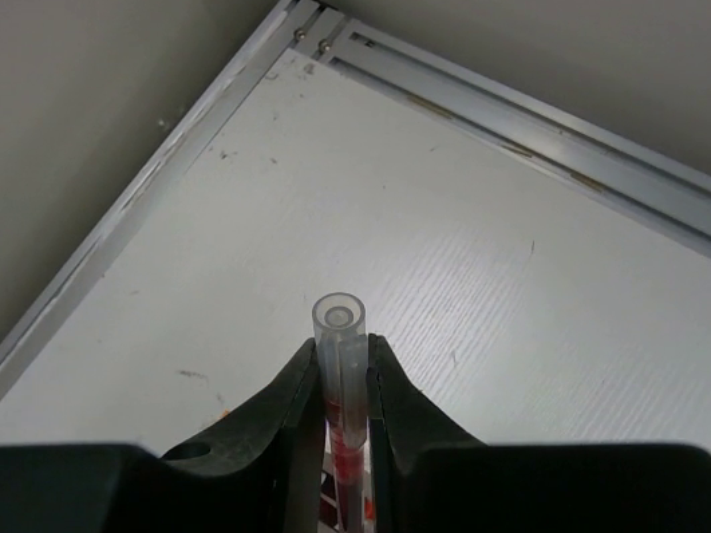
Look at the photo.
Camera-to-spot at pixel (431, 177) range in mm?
391
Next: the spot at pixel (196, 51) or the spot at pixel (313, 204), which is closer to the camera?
spot at pixel (313, 204)
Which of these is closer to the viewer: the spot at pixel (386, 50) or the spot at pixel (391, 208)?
spot at pixel (391, 208)
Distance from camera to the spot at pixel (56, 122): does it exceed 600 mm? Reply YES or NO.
NO
